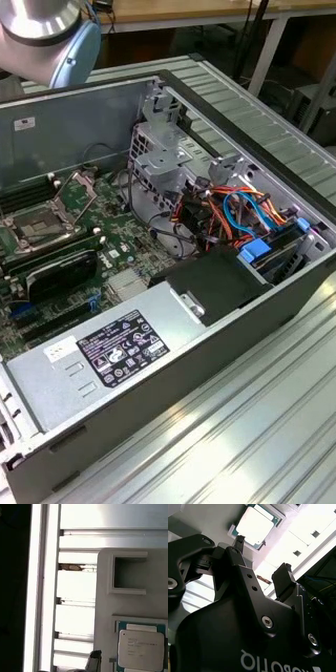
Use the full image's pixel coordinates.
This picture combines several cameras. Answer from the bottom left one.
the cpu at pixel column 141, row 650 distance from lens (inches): 8.9
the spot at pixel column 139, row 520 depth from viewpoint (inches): 9.5
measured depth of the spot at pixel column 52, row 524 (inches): 10.1
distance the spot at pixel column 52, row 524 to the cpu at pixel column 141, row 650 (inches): 6.6
